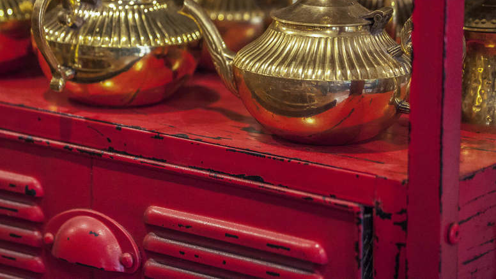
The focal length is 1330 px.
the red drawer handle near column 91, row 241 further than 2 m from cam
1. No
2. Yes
1
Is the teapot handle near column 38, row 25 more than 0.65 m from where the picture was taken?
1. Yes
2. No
1
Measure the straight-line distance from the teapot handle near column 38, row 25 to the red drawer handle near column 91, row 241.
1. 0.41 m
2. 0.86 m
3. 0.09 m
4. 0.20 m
4
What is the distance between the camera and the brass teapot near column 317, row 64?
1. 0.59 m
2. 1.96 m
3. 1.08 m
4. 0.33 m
3
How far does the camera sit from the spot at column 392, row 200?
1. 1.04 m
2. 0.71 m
1
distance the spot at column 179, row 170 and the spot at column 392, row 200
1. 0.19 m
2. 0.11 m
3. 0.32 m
1
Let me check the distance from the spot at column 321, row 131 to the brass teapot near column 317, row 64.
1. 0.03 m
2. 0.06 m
2
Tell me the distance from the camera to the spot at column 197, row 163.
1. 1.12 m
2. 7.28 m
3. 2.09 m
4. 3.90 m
1
